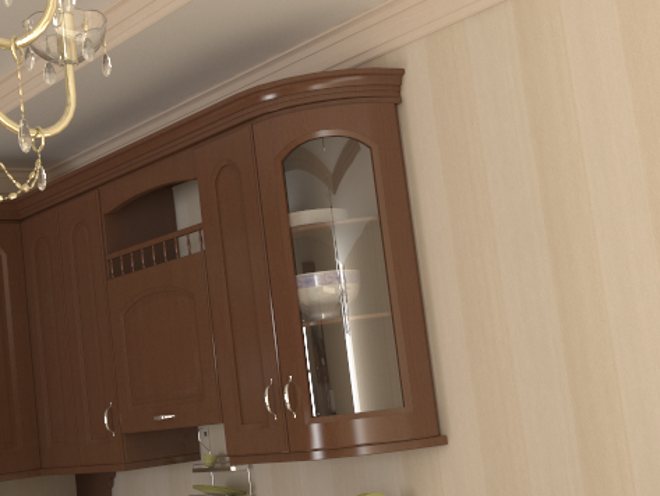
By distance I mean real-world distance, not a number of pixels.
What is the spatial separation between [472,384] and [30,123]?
6.24 feet

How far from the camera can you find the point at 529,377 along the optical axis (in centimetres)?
308

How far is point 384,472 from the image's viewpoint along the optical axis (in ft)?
11.5

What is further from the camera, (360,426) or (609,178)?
(360,426)

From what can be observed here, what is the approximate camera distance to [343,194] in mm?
3327

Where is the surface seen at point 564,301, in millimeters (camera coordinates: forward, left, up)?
(2990, -560, -126)

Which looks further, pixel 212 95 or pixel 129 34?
pixel 212 95

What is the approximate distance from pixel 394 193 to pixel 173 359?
929 millimetres

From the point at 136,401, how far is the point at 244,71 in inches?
43.8

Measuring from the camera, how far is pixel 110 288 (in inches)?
161

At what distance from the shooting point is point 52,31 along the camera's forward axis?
139 centimetres

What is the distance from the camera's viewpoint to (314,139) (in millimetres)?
3352

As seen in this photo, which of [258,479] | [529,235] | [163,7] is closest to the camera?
[529,235]

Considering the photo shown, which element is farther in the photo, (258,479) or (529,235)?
(258,479)

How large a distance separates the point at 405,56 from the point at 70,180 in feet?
4.67

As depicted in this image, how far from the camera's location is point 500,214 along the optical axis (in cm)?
314

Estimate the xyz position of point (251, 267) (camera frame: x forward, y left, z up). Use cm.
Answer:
(346, 22, -5)

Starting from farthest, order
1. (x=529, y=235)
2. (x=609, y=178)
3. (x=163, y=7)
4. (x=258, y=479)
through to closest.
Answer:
1. (x=258, y=479)
2. (x=163, y=7)
3. (x=529, y=235)
4. (x=609, y=178)

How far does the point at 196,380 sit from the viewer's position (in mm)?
3697

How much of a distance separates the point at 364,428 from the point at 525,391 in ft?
1.42

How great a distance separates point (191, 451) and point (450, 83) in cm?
166

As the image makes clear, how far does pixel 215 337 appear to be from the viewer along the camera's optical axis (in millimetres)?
3604

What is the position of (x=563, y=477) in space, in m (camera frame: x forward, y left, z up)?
(3.01, -0.56, -0.55)
